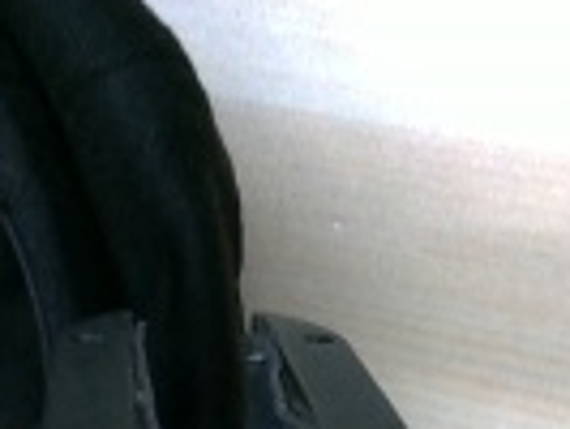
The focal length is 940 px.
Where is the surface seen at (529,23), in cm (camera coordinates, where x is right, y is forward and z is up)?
(4.0, 17.6, 3.2)

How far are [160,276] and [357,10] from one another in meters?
0.083

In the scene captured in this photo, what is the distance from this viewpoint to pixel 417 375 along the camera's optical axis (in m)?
0.170

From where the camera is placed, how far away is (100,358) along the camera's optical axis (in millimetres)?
92

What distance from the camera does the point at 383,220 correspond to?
6.84 inches

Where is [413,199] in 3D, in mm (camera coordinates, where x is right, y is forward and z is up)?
(22, 173, 2)

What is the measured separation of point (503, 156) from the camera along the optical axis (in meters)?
0.173

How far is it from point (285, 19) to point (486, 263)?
5.7cm

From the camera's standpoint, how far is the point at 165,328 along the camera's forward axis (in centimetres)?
11.4

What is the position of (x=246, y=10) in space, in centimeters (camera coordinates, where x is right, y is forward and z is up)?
(-0.8, 18.1, 3.8)

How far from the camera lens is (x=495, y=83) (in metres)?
0.175

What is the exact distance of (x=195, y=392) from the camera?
11.2 centimetres

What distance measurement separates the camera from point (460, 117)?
6.88 inches

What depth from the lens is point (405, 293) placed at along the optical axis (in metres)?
0.172
